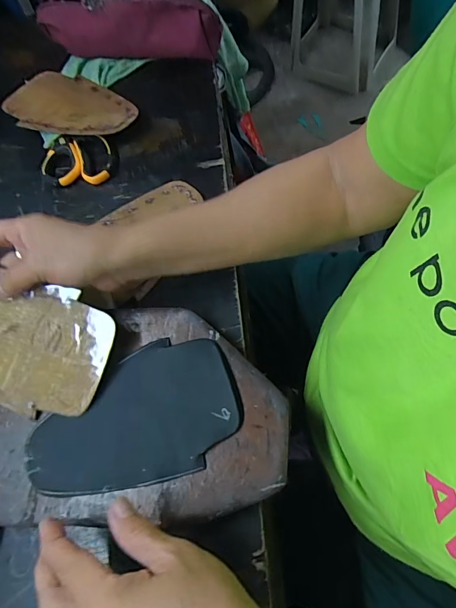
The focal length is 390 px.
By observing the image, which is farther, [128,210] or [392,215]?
[128,210]

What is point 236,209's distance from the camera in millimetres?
349

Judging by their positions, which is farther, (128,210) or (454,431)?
(128,210)

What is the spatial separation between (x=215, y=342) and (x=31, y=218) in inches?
7.24

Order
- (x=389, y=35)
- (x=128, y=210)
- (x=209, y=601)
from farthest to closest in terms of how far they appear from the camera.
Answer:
(x=389, y=35) → (x=128, y=210) → (x=209, y=601)

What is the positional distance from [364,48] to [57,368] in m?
1.475

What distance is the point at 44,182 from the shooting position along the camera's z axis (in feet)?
1.587

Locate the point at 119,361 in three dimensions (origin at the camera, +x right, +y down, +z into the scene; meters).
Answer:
(-0.088, 0.048, 0.362)

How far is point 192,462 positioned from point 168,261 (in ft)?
0.543

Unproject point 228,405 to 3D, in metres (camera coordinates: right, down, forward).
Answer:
(0.004, 0.082, 0.329)

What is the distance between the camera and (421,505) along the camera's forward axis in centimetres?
22.2

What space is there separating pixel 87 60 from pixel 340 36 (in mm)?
1353

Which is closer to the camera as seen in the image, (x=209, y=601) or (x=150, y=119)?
(x=209, y=601)

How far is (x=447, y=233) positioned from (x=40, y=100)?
524 millimetres

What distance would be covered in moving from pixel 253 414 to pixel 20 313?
217mm

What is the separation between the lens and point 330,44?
147.1 cm

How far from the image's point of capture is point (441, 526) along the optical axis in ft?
0.669

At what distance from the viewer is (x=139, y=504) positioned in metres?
0.320

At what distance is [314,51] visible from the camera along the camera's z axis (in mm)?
1481

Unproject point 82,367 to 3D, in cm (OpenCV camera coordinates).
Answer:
(-11.6, 5.2, 35.7)

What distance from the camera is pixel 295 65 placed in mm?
1445

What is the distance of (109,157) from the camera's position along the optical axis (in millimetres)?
480

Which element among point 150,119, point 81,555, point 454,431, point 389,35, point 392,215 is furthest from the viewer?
point 389,35
